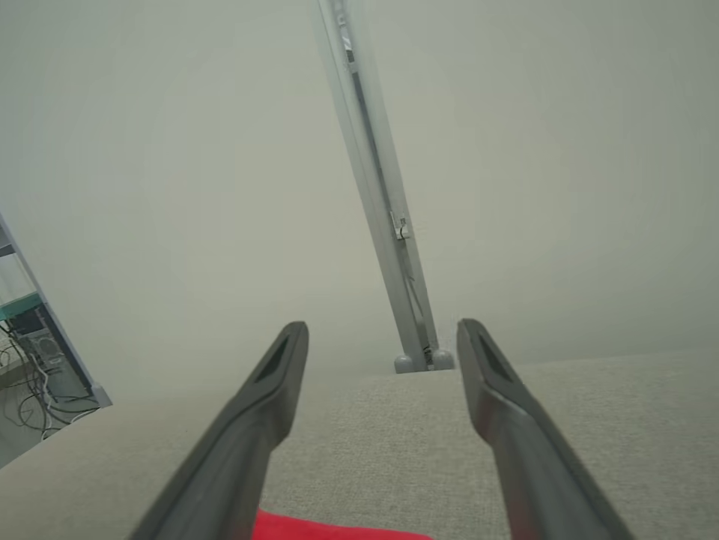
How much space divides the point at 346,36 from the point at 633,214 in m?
0.51

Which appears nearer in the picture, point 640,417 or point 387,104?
point 640,417

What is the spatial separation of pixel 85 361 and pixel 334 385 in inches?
39.59

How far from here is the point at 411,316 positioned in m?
0.70

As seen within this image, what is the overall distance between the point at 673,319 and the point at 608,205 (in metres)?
0.21

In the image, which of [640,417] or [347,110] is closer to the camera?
[640,417]

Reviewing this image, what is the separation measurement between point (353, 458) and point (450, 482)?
8.6 cm

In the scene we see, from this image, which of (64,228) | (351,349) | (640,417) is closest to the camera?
(640,417)

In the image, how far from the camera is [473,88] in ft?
1.83

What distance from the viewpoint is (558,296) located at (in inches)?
23.35

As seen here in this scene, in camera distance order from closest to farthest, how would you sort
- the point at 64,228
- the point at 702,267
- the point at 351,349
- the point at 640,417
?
the point at 640,417, the point at 702,267, the point at 351,349, the point at 64,228

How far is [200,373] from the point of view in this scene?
0.94 metres

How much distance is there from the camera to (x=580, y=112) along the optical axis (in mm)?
513

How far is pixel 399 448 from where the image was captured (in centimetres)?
29.6

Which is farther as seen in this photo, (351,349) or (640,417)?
(351,349)

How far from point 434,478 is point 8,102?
3.907ft

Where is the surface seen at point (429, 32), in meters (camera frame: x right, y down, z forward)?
(0.103, -0.348, 0.559)

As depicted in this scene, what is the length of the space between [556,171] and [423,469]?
0.48 m

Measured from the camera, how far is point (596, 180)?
0.53 m

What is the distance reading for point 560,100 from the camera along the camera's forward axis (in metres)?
0.52

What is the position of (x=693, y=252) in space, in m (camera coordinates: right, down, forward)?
(0.485, -0.027, 0.502)

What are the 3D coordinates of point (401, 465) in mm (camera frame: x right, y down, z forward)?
(32, 153, 276)

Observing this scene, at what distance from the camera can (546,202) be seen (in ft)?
1.84
